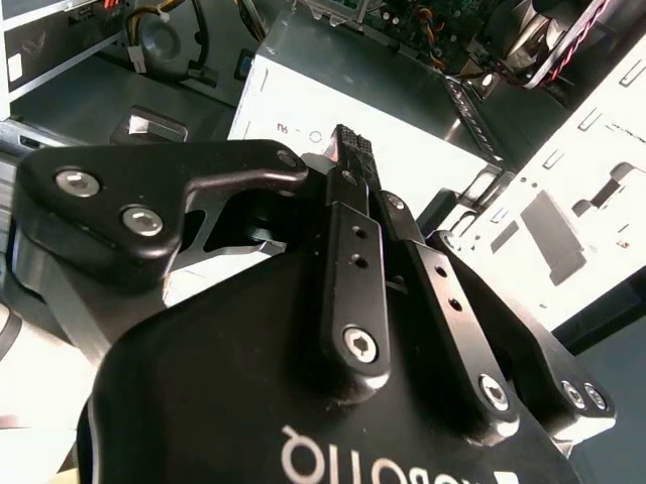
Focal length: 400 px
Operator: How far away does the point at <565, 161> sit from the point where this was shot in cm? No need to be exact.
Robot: 19 centimeters
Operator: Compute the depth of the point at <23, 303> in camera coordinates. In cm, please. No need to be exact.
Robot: 9 centimeters
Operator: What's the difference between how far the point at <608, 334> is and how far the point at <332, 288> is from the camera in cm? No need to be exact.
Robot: 168 centimeters
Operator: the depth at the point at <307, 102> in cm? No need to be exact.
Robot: 19 centimeters
